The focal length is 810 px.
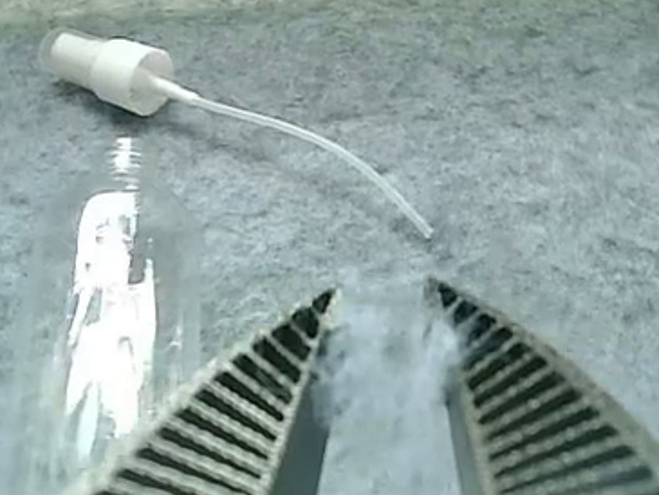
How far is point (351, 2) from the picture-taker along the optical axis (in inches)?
12.49

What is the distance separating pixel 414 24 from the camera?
309 millimetres

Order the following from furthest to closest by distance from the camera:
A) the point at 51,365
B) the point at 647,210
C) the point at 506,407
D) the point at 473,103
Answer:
the point at 473,103
the point at 647,210
the point at 51,365
the point at 506,407

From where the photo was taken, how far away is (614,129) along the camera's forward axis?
273 millimetres

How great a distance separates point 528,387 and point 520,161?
174 mm

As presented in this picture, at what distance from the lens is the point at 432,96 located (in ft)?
0.931

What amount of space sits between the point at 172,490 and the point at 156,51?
20.2 cm

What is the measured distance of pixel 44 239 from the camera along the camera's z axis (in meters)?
0.247

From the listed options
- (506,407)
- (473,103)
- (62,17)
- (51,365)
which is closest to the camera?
(506,407)

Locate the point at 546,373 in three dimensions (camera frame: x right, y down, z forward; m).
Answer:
(0.027, 0.016, 0.102)

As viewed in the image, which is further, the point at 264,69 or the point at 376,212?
the point at 264,69

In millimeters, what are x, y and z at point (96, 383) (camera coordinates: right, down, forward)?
(-59, 34, 219)

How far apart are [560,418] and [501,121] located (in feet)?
0.636

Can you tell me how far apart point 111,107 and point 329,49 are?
8.0 cm

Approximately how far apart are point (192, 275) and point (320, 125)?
0.234 ft

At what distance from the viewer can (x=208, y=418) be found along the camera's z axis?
101 mm

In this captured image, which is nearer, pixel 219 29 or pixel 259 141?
pixel 259 141

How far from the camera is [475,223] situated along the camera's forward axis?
0.818ft

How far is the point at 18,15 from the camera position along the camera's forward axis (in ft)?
1.019

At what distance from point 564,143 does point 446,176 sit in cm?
4.4

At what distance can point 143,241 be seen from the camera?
0.246m

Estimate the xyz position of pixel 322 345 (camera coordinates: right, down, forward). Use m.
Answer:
(-0.001, 0.014, 0.118)

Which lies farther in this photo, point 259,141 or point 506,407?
point 259,141
